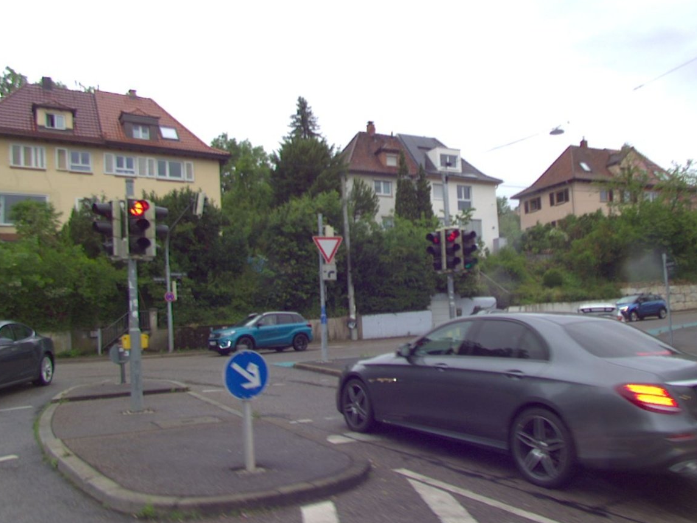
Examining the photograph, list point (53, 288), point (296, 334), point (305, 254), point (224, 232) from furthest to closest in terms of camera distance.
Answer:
point (305, 254) → point (224, 232) → point (53, 288) → point (296, 334)

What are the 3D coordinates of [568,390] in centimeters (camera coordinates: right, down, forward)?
(178, 101, 477)

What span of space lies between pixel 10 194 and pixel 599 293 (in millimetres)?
40332

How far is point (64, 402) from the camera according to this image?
10416 mm

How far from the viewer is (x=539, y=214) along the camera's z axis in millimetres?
62748

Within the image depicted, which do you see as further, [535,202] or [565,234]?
[535,202]

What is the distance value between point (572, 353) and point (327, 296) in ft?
99.3

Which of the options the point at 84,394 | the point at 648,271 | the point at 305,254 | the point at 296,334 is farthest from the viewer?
the point at 648,271

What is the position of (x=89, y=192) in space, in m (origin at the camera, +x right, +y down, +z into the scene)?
(-15.77, -4.05, 38.54)

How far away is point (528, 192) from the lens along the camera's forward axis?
64.9 meters

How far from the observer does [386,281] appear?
36.5 metres

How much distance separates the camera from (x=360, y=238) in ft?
116

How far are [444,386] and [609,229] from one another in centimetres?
4950

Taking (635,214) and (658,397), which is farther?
(635,214)

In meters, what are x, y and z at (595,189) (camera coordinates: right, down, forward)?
(24.68, -6.96, 59.66)

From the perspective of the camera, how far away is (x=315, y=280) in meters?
34.3

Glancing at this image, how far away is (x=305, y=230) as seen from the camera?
114ft

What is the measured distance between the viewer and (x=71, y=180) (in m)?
38.1

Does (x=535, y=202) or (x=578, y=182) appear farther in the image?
(x=535, y=202)

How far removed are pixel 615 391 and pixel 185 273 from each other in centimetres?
2867

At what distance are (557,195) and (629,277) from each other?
1506 centimetres

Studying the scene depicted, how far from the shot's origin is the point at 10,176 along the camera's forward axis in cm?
3652

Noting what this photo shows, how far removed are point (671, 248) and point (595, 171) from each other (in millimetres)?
13882
